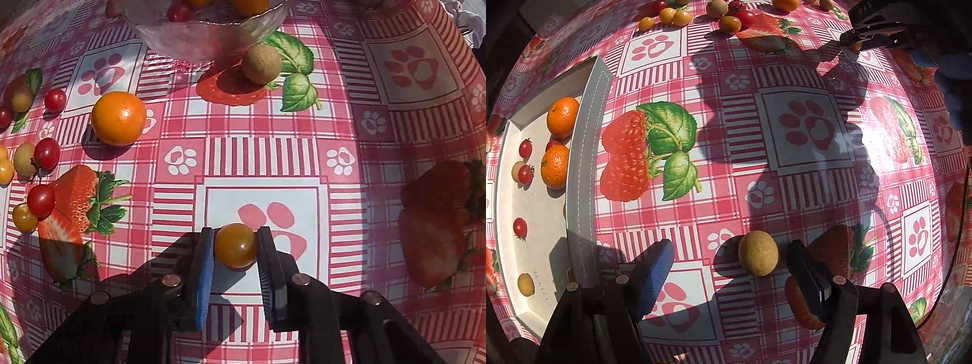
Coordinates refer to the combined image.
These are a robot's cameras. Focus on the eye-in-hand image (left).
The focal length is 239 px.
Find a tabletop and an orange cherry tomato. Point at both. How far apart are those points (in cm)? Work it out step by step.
Tabletop: at (415, 143), depth: about 13.2 cm
Orange cherry tomato: at (235, 244), depth: about 11.1 cm
Difference across the image: about 13.8 cm
Depth difference = 13.2 - 11.1 = 2.1 cm
Distance = sqrt(difference across the image^2 + depth difference^2) = sqrt(13.8^2 + 2.1^2) = 14.0 cm
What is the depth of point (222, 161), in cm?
14.2
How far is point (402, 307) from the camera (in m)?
0.109
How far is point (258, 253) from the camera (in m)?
0.110
